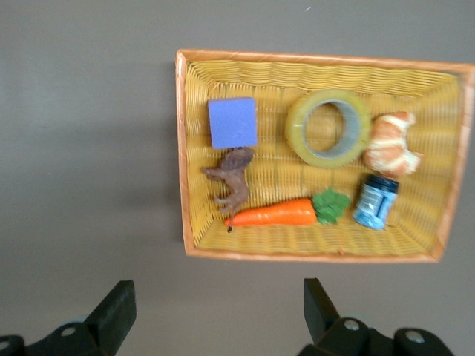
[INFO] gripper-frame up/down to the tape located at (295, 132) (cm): up 10
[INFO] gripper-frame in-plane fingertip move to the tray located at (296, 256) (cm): right 10; down 8
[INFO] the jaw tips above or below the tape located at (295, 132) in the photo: below
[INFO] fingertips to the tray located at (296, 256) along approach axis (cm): 24
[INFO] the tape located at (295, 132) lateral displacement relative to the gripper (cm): right 9
